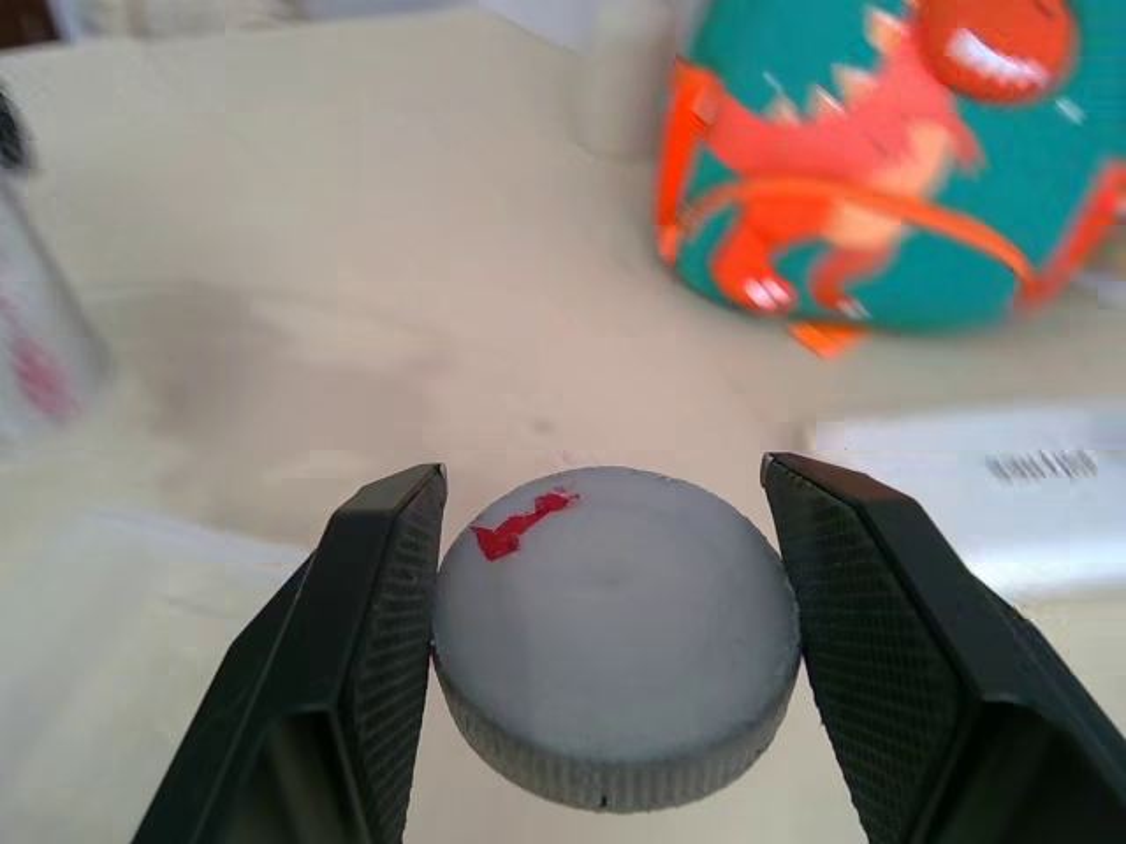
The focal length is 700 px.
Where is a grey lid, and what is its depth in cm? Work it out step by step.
Position in the image: (609, 619)
Edges: (434, 626), (801, 652)
Size in pixels = √((801 - 434)² + (652 - 626)²) = 368 px
Real size ≈ 4.4 cm
Distance from the camera = focal length × real size / size in pixels = 700 × 4.4 / 368 = 8.4 cm
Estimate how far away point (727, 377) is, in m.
0.382
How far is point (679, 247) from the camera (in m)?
0.413
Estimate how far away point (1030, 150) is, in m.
0.359
